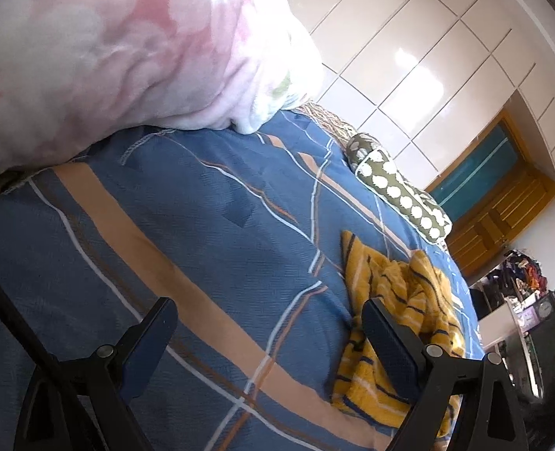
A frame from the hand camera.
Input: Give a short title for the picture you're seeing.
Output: Crumpled yellow cloth on a striped blue bed
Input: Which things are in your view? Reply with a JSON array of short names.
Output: ["blue striped bed cover", "crumpled mustard-yellow cloth item", "green-and-white patterned pillow", "white and pink fabric bundle", "pale tiled wall", "wooden frame", "background clutter", "black gripper fingertips"]
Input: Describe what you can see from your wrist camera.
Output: I'm looking across a bed with a dark blue cover that has brown and white stripes, and a crumpled mustard-yellow and black cloth item lies on it to the right. A white, pink-tinged bundle of fabric fills the upper left, and a green-and-white patterned pillow sits at the far edge. Behind the bed are a pale tiled wall, a wooden-framed opening or window and some clutter, with black gripper fingertips along the bottom of the view.
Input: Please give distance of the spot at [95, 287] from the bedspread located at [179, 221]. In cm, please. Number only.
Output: 8.3
